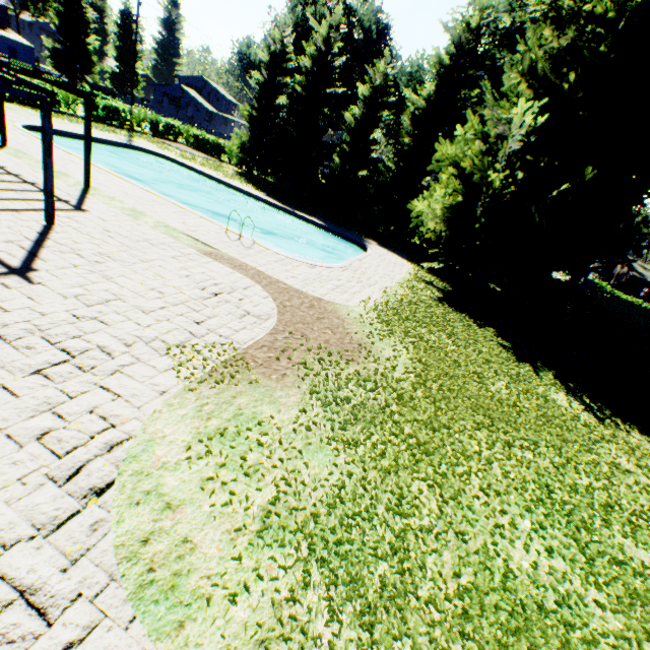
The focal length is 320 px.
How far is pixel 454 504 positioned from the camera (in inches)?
199

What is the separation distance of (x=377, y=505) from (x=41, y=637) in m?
3.63

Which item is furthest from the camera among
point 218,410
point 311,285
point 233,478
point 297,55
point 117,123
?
point 297,55

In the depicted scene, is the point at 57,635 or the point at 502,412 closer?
the point at 57,635

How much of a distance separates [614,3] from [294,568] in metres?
19.5

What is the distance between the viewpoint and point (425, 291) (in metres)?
16.1

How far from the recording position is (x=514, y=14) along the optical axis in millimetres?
25422

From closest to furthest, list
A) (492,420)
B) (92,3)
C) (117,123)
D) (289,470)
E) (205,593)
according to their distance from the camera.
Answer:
(205,593) → (289,470) → (492,420) → (117,123) → (92,3)

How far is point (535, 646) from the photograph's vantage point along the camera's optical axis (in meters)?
3.71

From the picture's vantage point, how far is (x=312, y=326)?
348 inches

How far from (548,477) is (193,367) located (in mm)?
7318

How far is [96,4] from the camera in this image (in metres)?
71.9

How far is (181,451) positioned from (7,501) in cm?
168

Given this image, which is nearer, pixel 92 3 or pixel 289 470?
pixel 289 470

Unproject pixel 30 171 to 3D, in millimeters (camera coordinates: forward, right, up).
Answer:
(11859, -10729, 5615)

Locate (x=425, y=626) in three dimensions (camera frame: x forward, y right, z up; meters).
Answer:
(3.57, 1.10, -3.31)

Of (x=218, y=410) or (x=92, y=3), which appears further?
(x=92, y=3)

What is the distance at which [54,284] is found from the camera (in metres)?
6.56

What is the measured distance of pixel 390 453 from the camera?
5688mm

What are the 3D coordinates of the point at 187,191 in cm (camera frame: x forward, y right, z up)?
(2586, -1095, 1063)

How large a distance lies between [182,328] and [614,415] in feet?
43.8

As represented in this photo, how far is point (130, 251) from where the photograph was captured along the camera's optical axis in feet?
29.5

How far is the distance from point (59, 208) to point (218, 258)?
4.80 meters
